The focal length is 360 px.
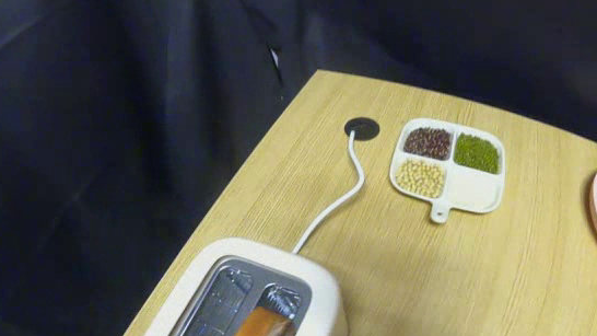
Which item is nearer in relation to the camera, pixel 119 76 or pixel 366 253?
pixel 366 253

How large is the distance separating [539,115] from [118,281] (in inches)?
38.78

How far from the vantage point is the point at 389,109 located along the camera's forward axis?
0.584 metres

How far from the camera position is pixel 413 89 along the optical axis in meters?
0.618

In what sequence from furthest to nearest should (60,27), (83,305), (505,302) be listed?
(83,305), (60,27), (505,302)

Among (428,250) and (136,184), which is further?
(136,184)

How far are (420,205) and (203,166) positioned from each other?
0.608 metres

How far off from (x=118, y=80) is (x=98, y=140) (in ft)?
0.502

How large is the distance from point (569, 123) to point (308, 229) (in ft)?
1.803

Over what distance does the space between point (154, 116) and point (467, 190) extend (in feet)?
2.232

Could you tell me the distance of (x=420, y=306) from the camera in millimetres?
350

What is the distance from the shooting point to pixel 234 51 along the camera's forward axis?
2.683ft

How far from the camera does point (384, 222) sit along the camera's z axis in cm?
43.6

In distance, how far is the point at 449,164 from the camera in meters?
0.458

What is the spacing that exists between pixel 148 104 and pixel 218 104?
182mm

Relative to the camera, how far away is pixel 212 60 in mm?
807

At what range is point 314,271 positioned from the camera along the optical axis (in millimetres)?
233

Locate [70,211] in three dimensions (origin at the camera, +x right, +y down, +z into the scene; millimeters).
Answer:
(-454, 83, 609)

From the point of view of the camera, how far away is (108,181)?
690 mm

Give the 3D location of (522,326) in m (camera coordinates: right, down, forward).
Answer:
(0.256, 0.187, 0.306)

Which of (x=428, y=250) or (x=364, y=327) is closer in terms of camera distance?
(x=364, y=327)

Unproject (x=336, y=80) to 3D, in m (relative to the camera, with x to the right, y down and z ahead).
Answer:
(0.073, -0.194, 0.669)

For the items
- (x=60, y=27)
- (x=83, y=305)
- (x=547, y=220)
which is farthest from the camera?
(x=83, y=305)
